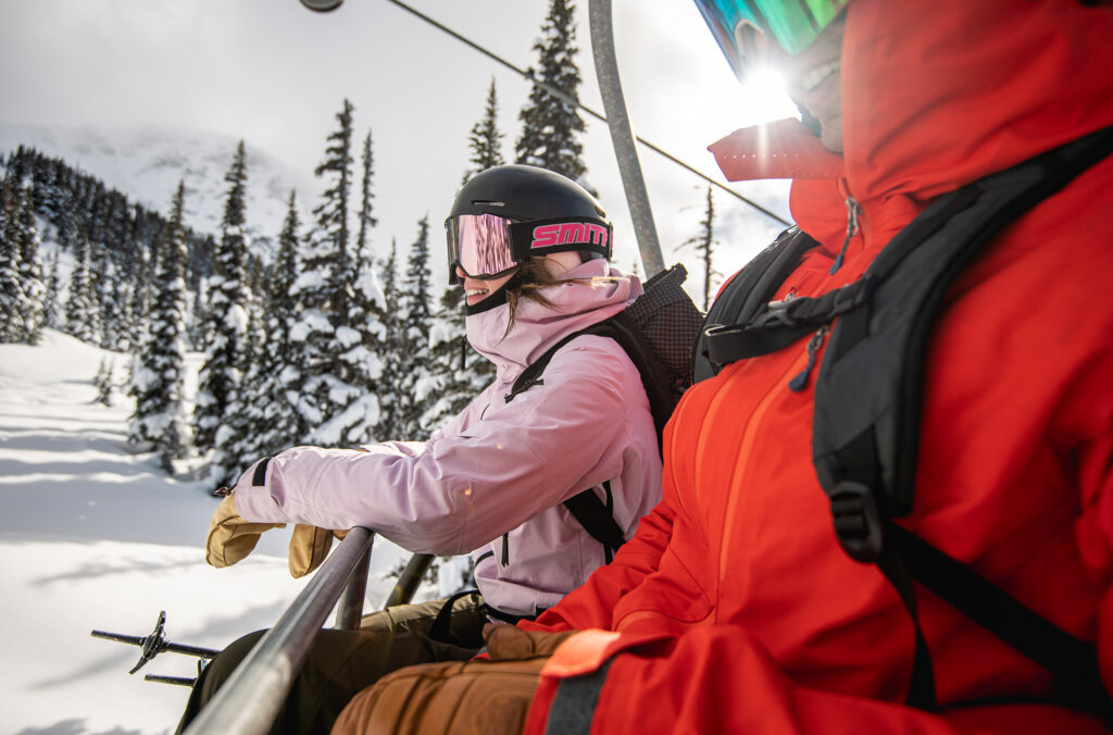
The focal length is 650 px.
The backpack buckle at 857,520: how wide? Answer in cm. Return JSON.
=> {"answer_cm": 3.2}
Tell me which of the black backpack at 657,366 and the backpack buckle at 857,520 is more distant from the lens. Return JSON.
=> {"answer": "black backpack"}
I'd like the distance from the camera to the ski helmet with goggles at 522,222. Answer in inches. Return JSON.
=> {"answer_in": 43.4}
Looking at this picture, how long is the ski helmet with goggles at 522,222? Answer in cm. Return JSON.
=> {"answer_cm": 27.3}
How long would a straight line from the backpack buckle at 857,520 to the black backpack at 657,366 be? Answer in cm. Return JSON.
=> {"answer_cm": 58.0}
